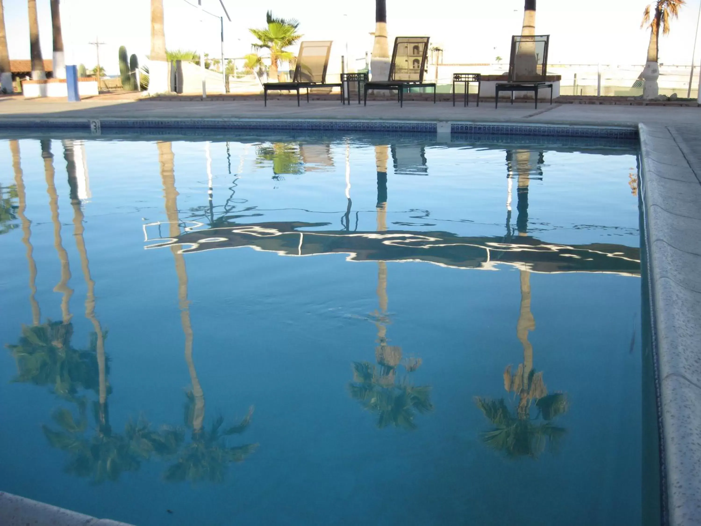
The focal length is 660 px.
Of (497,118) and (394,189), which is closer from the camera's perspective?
(394,189)

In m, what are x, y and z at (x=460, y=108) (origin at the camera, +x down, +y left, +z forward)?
(-2.29, -1.63, 9.82)

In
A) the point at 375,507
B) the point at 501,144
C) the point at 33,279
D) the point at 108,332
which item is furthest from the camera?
the point at 501,144

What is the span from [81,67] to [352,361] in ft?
101

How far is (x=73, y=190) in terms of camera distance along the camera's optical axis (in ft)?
16.1

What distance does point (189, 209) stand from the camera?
416cm

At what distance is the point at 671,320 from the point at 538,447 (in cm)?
48

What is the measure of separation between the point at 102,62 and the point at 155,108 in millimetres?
27124

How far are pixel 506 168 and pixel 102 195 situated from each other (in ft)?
10.6

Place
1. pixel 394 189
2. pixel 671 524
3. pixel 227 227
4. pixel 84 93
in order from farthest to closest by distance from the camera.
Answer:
pixel 84 93
pixel 394 189
pixel 227 227
pixel 671 524

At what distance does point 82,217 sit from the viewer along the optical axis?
4.05 meters

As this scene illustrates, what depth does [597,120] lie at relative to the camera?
7.24 metres

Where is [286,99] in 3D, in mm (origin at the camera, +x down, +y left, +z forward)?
(-3193, 1248, 12953)

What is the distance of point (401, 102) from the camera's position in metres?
9.94

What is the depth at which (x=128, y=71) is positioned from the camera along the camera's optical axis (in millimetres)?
22094

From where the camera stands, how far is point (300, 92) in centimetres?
1416

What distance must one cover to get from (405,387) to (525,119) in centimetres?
620

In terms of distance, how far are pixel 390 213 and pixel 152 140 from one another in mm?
4916

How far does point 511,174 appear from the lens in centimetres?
531

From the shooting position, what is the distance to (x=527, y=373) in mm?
1948

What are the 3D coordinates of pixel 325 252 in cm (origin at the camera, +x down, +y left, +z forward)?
(-5, 12, 321)

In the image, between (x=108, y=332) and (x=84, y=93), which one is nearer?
(x=108, y=332)

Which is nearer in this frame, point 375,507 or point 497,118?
point 375,507
